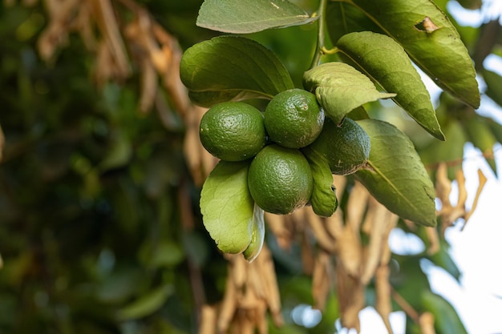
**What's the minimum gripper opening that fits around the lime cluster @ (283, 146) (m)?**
about 0.106 meters

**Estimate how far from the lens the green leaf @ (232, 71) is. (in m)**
about 0.566 meters

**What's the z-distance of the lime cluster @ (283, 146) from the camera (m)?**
about 0.552 meters

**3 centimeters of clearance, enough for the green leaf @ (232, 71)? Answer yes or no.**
no

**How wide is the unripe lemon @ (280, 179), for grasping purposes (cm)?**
about 4.4 centimeters

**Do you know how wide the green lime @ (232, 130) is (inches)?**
about 1.7 inches

